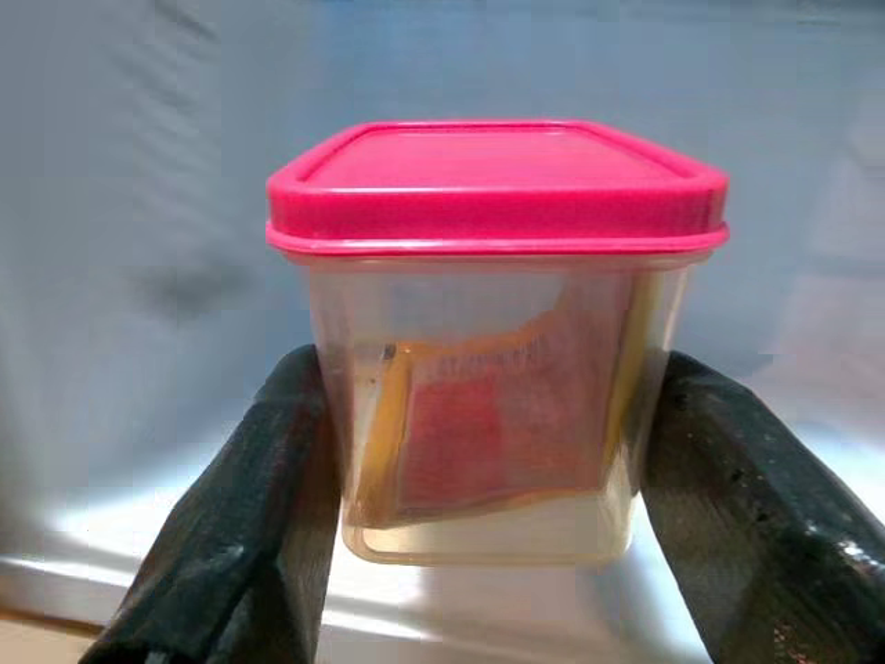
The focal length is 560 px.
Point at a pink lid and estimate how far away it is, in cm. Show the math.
Position in the image: (498, 181)
Edges: (267, 191), (727, 186)
Size in pixels = √((727 − 267)² + (191 − 186)²) = 460 px
True size ≈ 5.6 cm
Depth = focal length × true size ÷ size in pixels = 560 × 5.6 ÷ 460 = 6.8 cm
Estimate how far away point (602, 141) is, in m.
0.105
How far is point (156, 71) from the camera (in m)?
0.215
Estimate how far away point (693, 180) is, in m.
0.065
